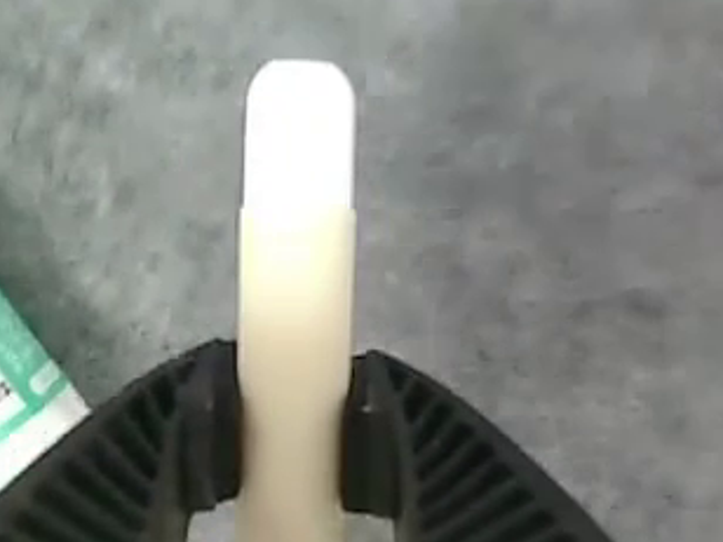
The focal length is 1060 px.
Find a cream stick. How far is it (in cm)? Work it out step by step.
Location: (296, 125)
Edges: (243, 415), (339, 417)
Apparent size = √((339 - 243)² + (417 - 415)²) = 96 px
Physical size ≈ 1.1 cm
Distance = focal length · physical size / apparent size = 1060 · 1.1 / 96 = 12.1 cm
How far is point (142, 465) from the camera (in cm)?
10.6
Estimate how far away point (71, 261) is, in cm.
17.3
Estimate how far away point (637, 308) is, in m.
0.193
